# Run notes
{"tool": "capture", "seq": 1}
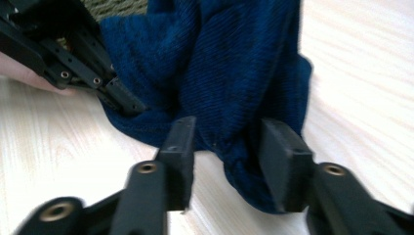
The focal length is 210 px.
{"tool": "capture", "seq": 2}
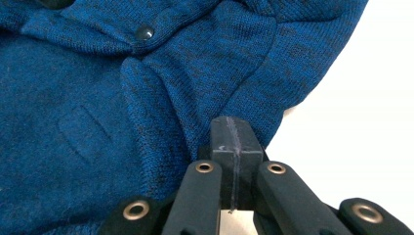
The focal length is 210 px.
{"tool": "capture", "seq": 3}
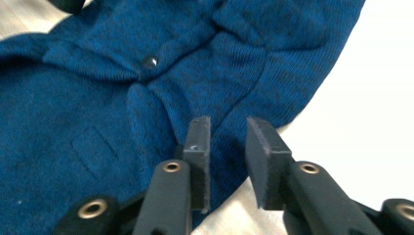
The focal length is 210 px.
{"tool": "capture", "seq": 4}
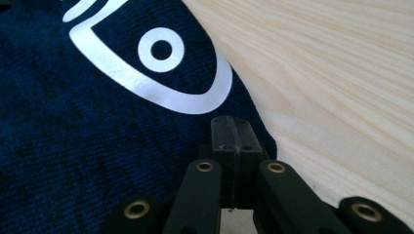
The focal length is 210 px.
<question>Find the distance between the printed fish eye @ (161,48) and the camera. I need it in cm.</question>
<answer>13.3 cm</answer>
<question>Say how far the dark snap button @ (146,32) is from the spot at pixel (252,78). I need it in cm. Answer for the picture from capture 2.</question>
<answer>6.6 cm</answer>
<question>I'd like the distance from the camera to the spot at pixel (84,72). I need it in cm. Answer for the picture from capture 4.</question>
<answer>12.9 cm</answer>
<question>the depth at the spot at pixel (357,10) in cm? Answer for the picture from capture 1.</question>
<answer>28.1 cm</answer>
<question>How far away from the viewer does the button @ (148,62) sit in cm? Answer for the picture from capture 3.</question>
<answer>13.1 cm</answer>
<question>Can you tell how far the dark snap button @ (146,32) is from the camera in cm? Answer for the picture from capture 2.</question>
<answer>12.1 cm</answer>
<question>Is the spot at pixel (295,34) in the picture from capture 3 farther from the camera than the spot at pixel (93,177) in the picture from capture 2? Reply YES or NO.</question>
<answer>YES</answer>
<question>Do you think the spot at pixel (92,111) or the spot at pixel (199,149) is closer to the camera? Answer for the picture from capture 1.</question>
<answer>the spot at pixel (199,149)</answer>
